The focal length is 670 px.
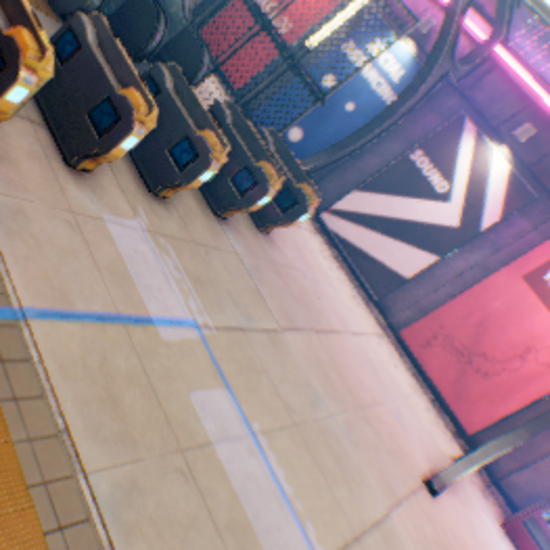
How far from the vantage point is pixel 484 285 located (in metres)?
16.5

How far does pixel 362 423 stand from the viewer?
39.4 feet

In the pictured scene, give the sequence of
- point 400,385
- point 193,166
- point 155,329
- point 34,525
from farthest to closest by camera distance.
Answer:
point 400,385
point 193,166
point 155,329
point 34,525

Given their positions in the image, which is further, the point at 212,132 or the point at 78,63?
the point at 212,132

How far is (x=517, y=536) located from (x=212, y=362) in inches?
368

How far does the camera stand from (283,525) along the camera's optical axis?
7801 millimetres

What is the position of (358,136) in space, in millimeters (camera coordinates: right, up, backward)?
(1918, 3406, -16519)

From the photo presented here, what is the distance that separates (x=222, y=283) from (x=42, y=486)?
5662 millimetres

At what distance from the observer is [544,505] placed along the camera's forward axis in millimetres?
14959

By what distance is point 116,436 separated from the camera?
613 cm

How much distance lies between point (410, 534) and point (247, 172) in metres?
6.12

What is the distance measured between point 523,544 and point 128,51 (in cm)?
1259

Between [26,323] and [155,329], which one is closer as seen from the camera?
[26,323]

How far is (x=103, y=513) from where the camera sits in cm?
546

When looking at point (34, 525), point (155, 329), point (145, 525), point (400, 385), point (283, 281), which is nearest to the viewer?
point (34, 525)

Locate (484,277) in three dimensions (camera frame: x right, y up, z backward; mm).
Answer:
(4608, 74, -16574)

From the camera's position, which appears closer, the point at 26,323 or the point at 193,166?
the point at 26,323

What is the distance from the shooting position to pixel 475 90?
1698cm

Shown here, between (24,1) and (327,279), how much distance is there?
10.6m

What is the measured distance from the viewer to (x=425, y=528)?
11524 millimetres

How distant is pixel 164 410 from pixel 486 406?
1097 cm

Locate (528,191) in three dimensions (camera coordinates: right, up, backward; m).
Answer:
(5.55, 2.01, -16.30)

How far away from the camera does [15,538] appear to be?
461 centimetres
